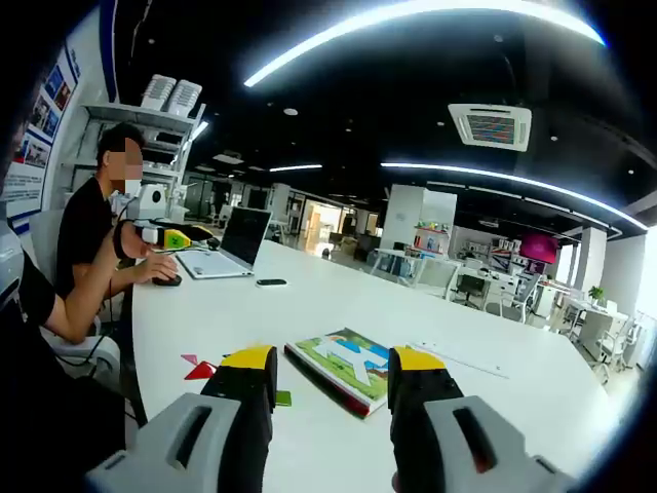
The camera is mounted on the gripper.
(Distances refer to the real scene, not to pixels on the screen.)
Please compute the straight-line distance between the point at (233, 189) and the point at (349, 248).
about 3.3 m

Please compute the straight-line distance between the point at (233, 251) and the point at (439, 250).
about 3.6 m

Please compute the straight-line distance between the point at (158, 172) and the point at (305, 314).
about 2.4 m

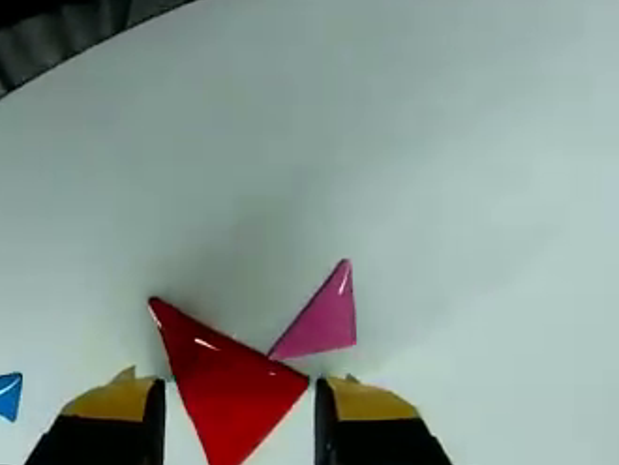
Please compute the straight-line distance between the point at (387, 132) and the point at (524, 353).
about 0.1 m

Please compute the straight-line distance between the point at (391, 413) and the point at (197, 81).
about 0.1 m

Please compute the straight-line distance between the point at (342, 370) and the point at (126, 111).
about 0.1 m

